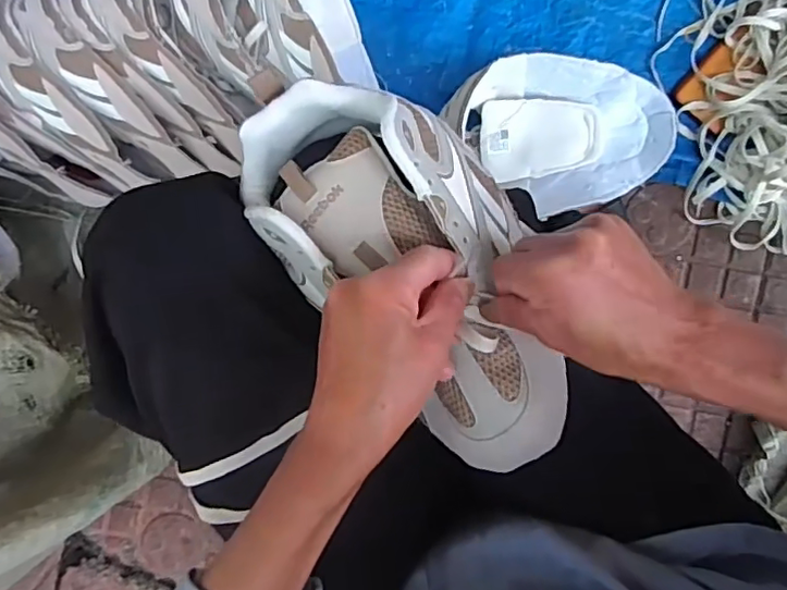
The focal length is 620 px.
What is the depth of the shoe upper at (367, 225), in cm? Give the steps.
Opposite edges: (281, 92), (556, 446)
Actual size ≈ 25.6 cm
Apparent size = √((556 - 281)² + (446 - 92)²) = 448 px
Depth = focal length · actual size / apparent size = 620 · 25.6 / 448 = 35.4 cm
